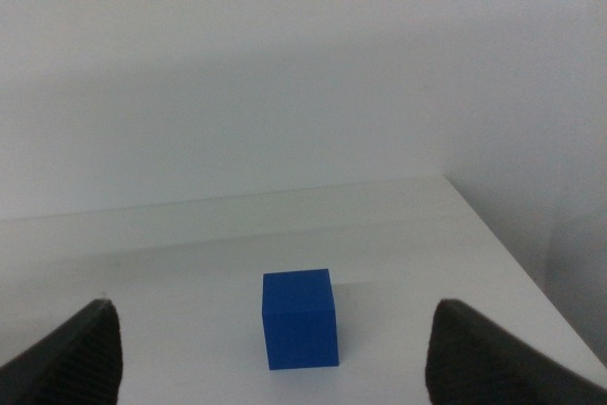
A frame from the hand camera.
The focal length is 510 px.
[INFO] fingertips to the blue cube at 300,320 along approach axis (centimetres): 19
[INFO] required lateral move for the blue cube at 300,320: right
